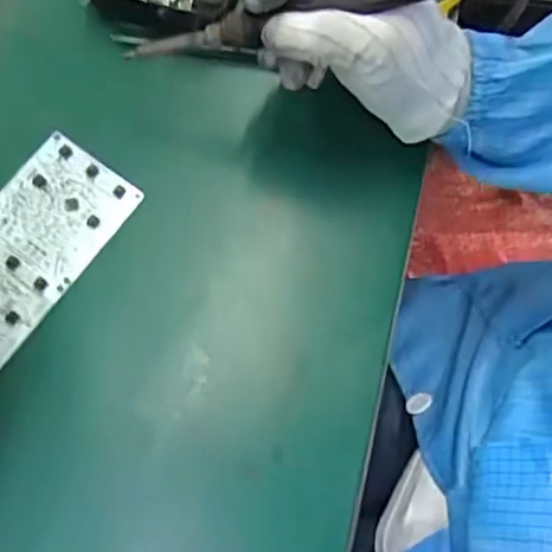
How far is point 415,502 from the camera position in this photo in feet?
1.45

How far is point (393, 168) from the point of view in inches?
17.07

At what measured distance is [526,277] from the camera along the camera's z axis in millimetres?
559

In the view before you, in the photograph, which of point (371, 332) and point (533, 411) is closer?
point (533, 411)

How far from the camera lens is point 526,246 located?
1.02 meters

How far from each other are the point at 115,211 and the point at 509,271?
350 millimetres

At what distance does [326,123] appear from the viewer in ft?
1.37

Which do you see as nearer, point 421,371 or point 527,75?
point 527,75

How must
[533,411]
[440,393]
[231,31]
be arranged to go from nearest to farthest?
[533,411] < [231,31] < [440,393]

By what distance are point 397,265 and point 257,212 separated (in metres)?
0.10

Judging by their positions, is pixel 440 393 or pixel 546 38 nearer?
pixel 546 38

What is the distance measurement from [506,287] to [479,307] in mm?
29

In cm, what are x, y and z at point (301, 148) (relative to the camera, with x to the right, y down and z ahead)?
(1.5, -8.3, 44.1)

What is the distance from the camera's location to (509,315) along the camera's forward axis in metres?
0.51

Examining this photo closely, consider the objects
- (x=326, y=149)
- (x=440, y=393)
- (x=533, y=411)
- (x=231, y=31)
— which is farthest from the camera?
(x=440, y=393)

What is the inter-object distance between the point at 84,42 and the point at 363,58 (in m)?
0.29

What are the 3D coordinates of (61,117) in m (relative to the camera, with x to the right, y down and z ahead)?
(-0.184, -0.135, 0.555)

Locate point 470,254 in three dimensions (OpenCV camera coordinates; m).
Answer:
(0.284, -0.033, 1.031)

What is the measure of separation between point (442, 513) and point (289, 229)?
21.0cm

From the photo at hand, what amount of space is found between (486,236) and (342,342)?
577mm

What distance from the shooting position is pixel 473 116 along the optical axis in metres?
0.38

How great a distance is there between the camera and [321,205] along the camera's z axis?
0.47 m

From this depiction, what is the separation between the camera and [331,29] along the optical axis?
32.4cm
